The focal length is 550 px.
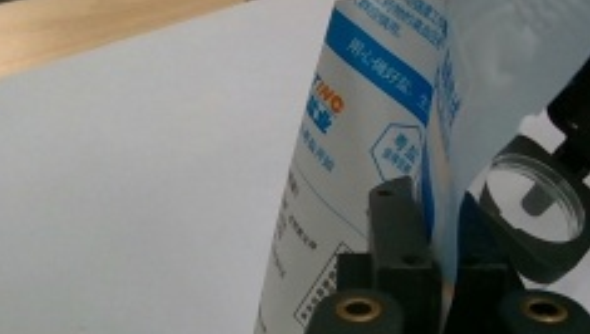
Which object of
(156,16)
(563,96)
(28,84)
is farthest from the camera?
(156,16)

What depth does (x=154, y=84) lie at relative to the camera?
37.4cm

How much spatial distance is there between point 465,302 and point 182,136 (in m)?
0.288

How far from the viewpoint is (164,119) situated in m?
0.354

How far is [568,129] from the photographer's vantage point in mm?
290

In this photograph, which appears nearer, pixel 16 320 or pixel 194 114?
pixel 16 320

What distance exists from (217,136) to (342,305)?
28.9 centimetres

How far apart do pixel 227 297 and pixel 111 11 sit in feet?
0.874

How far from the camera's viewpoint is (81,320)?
259mm

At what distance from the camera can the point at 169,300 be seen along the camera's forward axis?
0.275m

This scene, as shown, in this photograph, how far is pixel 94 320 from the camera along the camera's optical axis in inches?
10.26

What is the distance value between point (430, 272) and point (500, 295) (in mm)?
11

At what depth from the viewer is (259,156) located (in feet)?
1.154

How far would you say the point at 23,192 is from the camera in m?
0.299

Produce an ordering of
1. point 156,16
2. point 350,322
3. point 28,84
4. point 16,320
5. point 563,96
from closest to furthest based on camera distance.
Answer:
point 350,322 < point 16,320 < point 563,96 < point 28,84 < point 156,16

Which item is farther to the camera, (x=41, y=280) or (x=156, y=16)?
(x=156, y=16)

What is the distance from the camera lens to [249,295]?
0.285 metres

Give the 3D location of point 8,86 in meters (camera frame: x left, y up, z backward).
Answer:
(0.165, 0.046, -0.345)

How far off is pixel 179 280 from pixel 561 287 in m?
0.239

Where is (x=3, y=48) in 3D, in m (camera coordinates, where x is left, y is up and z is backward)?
(0.190, 0.077, -0.393)

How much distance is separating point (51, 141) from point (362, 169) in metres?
0.240

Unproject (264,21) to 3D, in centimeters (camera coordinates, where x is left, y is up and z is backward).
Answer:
(2.2, 11.4, -44.9)

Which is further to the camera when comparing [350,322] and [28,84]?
[28,84]
